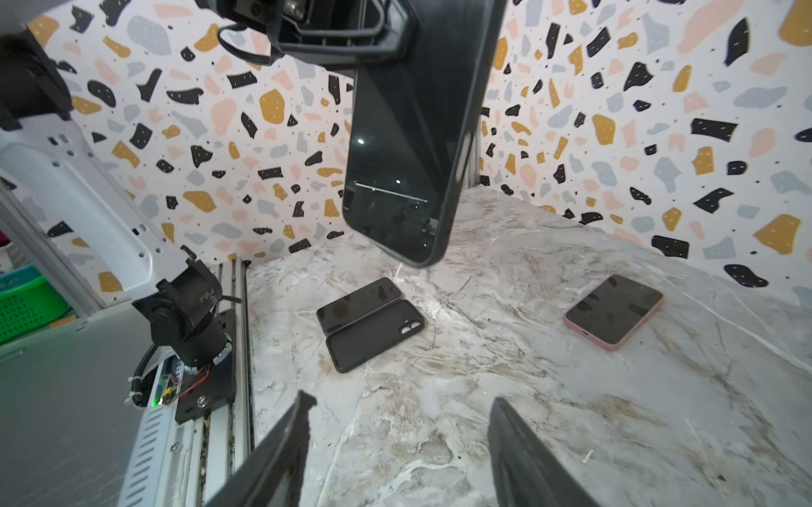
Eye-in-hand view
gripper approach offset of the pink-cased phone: 8.8 in
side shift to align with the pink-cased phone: Right 10.8 in
